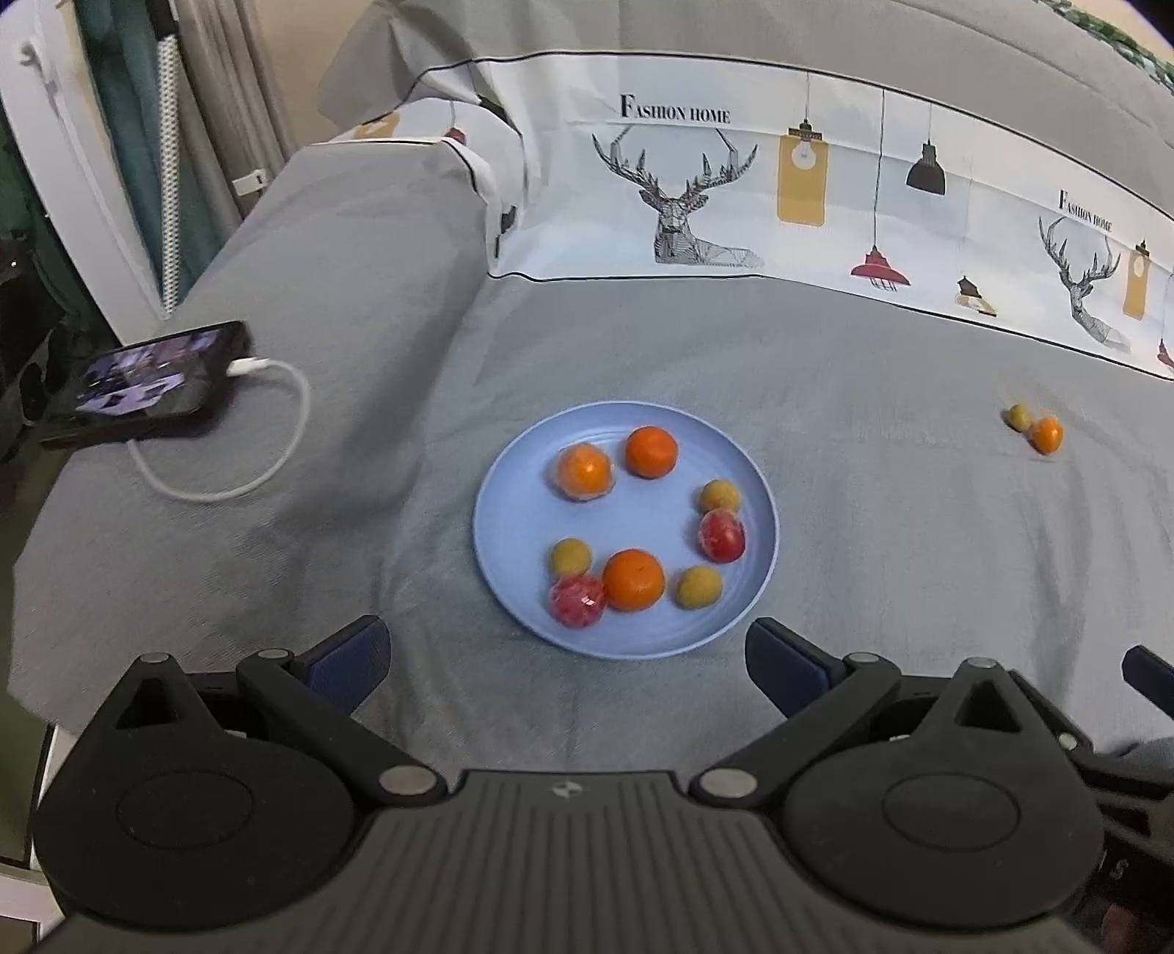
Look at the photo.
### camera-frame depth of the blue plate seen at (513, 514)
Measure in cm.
36.9 cm.

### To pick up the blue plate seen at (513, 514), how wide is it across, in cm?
20.0 cm

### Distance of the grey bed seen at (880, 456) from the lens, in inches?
Looks like 15.6 in.

